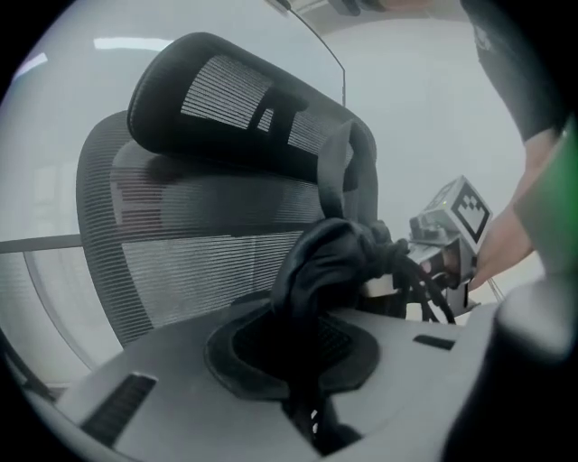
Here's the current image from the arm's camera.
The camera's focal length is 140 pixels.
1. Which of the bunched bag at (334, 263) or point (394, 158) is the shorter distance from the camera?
the bunched bag at (334, 263)
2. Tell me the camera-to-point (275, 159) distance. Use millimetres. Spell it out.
two hundred six millimetres
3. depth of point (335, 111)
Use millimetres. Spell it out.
one hundred ninety-eight millimetres
